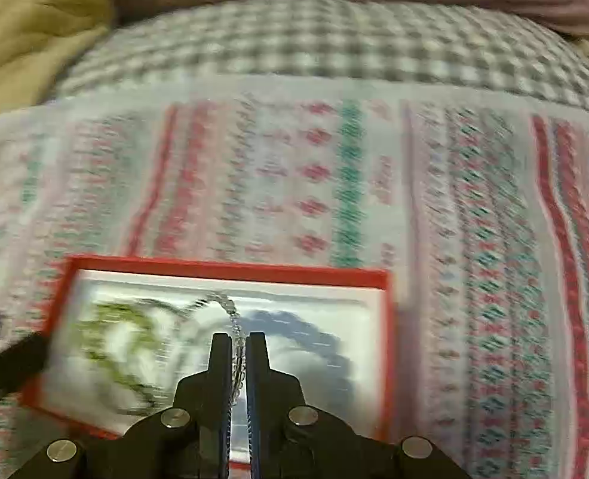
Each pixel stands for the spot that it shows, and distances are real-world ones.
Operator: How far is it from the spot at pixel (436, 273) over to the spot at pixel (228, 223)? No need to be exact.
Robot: approx. 140 millimetres
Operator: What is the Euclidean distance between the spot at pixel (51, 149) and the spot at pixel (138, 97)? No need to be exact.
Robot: approx. 109 millimetres
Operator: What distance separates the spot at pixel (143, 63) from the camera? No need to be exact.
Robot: approx. 343 millimetres
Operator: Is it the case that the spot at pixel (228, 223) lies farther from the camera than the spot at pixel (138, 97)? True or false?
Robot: false
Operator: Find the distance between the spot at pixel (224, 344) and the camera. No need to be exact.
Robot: approx. 111 millimetres
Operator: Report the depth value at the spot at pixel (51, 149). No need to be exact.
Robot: approx. 310 millimetres
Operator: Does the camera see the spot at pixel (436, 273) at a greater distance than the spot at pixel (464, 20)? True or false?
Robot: false
